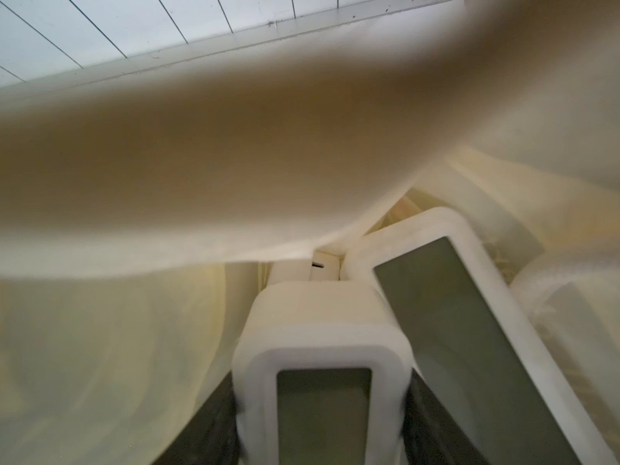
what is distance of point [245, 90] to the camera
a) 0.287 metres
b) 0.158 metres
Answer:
a
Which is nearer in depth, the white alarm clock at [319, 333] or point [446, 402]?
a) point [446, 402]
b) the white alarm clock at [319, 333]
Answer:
b
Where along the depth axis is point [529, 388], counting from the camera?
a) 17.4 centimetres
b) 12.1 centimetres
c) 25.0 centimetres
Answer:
b
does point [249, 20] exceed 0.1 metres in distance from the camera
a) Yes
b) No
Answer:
a
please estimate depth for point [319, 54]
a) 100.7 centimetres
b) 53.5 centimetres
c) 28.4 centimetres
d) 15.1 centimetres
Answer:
c
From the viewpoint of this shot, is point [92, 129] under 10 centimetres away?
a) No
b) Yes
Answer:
a
